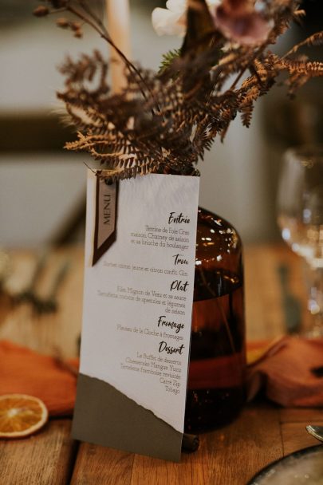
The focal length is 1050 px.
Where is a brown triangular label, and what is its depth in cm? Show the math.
Pixel: (104, 217)
Endpoints: (94, 264), (108, 183)
Size in the image = √((108 − 94)² + (264 − 183)²) = 82 px
Real size ≈ 6.3 cm
Depth = focal length × real size / size in the image = 1050 × 6.3 / 82 = 80.7 cm
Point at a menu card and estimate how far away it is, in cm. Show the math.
Pixel: (139, 317)
Endpoints: (128, 448), (151, 175)
Size in the image = √((151 − 128)² + (448 − 175)²) = 274 px
Real size ≈ 20.8 cm
Depth = focal length × real size / size in the image = 1050 × 20.8 / 274 = 79.7 cm
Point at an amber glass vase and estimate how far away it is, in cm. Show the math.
Pixel: (217, 328)
Endpoints: (214, 427), (220, 218)
Size in the image = √((220 − 214)² + (427 − 218)²) = 209 px
Real size ≈ 16.4 cm
Depth = focal length × real size / size in the image = 1050 × 16.4 / 209 = 82.4 cm
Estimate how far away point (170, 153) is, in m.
0.763
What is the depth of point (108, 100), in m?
0.706
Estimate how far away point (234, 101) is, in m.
0.758
